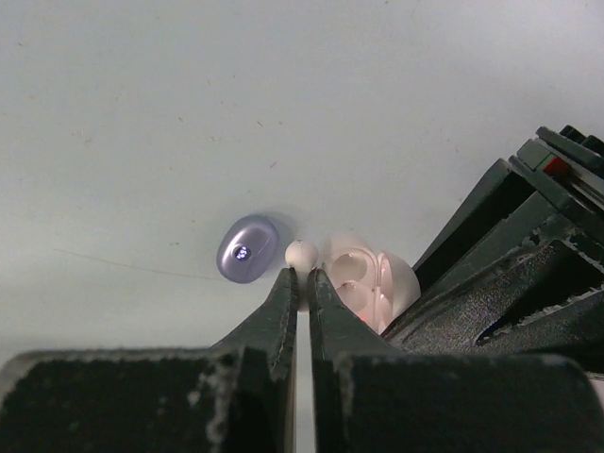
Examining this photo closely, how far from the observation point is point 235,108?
32.6cm

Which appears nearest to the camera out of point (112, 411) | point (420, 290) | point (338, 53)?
point (112, 411)

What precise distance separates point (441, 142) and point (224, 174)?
213 millimetres

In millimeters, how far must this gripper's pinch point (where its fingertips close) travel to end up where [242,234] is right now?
207

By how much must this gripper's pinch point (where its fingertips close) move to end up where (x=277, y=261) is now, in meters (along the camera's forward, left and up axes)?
(0.249, 0.025, -0.017)

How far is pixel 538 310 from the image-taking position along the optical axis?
126mm

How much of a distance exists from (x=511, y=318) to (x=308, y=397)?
93 millimetres

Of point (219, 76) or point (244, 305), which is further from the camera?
point (244, 305)

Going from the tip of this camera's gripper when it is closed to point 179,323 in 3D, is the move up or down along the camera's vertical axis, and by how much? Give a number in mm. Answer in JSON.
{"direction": "down", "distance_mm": 76}

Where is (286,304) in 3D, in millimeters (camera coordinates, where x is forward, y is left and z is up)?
(103, 4, -20)

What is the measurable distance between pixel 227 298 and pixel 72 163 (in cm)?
18.1

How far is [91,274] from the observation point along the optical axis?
0.347 metres

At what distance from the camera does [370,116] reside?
0.364 meters

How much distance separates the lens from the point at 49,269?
334 millimetres

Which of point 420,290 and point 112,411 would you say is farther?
point 420,290

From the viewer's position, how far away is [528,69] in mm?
393

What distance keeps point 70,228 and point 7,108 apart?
97 mm

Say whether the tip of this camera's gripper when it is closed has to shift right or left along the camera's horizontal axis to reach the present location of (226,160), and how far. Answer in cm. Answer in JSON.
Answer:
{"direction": "left", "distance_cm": 6.5}

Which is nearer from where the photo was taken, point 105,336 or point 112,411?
point 112,411

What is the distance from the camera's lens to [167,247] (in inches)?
14.09

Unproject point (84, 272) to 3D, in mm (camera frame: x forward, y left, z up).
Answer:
(345, 185, -39)

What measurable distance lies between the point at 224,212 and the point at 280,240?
0.203ft

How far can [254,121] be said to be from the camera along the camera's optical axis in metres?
0.335

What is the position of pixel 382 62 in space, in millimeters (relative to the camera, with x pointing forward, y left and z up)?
(346, -69, 140)

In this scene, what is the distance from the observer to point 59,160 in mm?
303

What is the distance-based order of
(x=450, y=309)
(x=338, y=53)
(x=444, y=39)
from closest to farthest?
(x=450, y=309)
(x=338, y=53)
(x=444, y=39)

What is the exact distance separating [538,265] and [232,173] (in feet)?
0.883
